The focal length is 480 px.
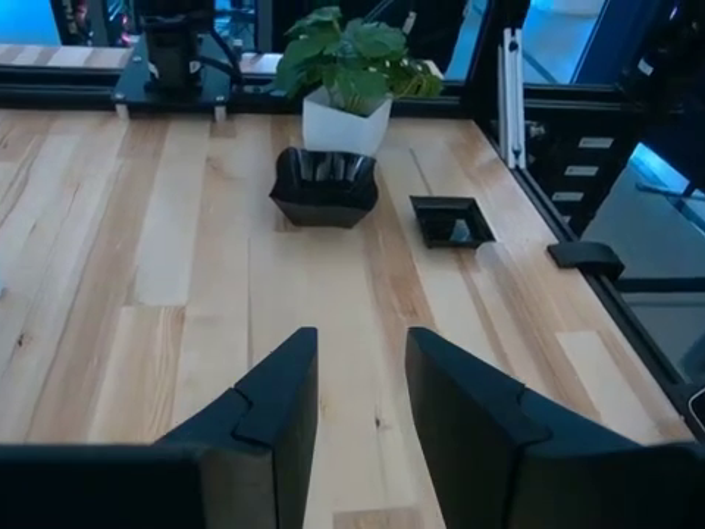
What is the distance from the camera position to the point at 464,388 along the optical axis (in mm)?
76

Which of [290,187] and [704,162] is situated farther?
[704,162]

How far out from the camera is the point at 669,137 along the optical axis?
7.958 ft

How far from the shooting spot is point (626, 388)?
328mm

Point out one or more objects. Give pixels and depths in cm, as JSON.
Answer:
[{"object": "single square plate", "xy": [451, 221], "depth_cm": 43.3}, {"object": "white pot", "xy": [345, 128], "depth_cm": 44.4}]

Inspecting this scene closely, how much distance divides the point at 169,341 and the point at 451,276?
0.219 meters

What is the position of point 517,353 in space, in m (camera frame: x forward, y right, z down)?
(0.338, 0.115, 0.062)

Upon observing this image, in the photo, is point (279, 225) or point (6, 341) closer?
point (6, 341)

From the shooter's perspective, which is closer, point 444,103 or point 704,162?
point 444,103

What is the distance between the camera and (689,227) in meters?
2.125

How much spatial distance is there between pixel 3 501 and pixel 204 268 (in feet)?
1.106

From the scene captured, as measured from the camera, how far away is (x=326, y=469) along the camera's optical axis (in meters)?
0.260

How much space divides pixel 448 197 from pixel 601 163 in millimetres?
346

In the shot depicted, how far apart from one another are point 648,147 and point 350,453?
2.835 metres

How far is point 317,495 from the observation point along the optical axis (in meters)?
0.249

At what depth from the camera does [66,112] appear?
509 millimetres

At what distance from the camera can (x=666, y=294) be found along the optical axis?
177.4 cm

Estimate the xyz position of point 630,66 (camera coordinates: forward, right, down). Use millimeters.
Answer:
(650, 367, -261)
